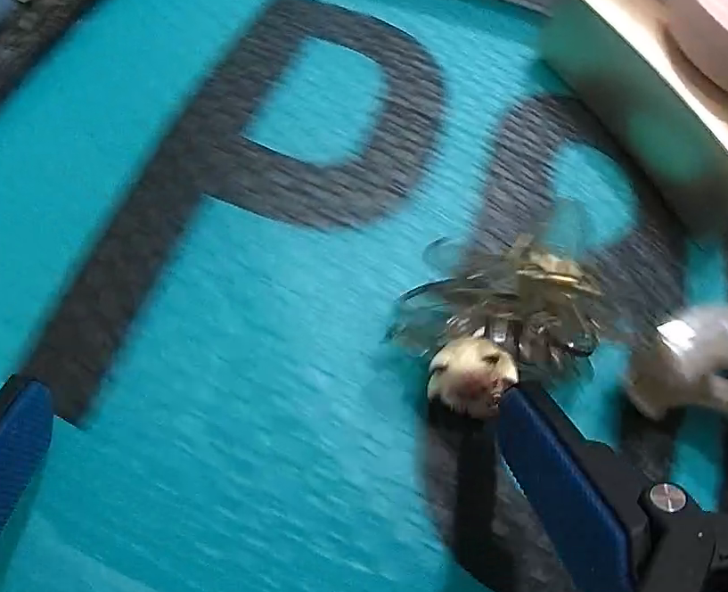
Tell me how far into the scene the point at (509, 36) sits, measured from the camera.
Approximately 20.2 cm

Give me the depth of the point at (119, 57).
Approximately 16.5 cm

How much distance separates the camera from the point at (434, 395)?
Approximately 13.0 cm

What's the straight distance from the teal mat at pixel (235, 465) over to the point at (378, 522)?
Approximately 3.5 cm

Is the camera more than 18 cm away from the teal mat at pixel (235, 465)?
No

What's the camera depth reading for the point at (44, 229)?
Approximately 13.4 cm

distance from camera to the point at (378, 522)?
Approximately 11.8 cm

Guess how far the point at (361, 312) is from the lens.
Approximately 13.9 cm

